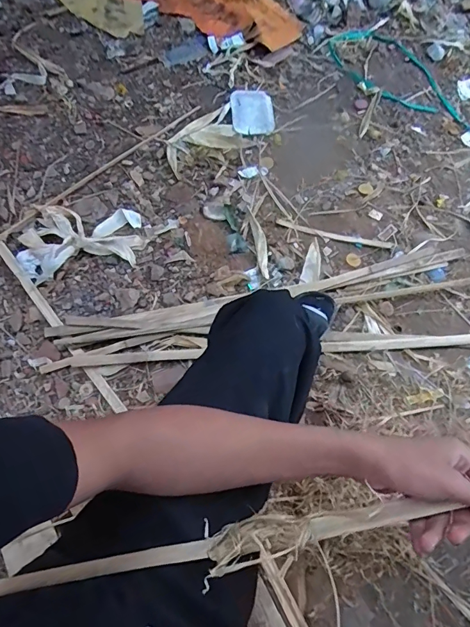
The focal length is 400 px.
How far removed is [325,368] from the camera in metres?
0.902

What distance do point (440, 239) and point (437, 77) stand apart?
1.850 ft

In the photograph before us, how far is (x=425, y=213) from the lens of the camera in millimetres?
1065

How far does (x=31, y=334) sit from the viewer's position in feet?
3.062

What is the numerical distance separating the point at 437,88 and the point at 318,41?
0.397 metres

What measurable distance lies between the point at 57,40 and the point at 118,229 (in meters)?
0.662

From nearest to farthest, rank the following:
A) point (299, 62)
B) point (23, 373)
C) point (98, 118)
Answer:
point (23, 373) → point (98, 118) → point (299, 62)

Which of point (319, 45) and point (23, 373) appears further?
point (319, 45)

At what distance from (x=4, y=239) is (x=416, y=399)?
3.457ft

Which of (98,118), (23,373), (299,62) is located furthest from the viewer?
(299,62)

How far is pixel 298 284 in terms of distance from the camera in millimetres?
983

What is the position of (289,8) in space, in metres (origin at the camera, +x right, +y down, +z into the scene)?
(0.176, -0.982, 1.294)

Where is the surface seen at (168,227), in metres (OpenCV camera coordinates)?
(-0.171, -0.220, 1.034)

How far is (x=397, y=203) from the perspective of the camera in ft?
3.500

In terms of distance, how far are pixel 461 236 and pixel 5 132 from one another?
50.27 inches

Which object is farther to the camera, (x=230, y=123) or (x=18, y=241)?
(x=230, y=123)

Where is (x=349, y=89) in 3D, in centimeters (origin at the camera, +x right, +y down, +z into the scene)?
(33.8, -66.2, 118.9)

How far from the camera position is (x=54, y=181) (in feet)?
3.566

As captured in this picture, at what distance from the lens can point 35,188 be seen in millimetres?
1078

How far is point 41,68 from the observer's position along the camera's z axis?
3.972ft

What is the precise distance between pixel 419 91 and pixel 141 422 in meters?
1.308

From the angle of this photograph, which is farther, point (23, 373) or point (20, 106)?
point (20, 106)

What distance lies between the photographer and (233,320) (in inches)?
18.30
